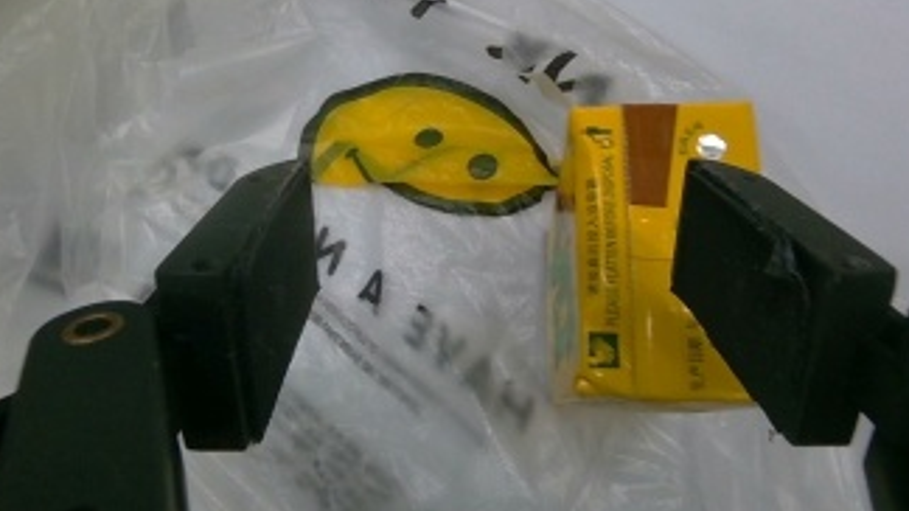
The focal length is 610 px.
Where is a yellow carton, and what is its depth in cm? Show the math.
Location: (629, 343)
Opposite edges: (645, 398), (659, 104)
Size in pixels = √((659 − 645)² + (398 − 104)²) = 294 px
Actual size ≈ 6.2 cm
Depth = focal length × actual size ÷ size in pixels = 610 × 6.2 ÷ 294 = 12.9 cm
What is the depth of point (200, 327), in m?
0.07
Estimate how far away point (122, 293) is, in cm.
23.9
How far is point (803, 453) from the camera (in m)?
0.20
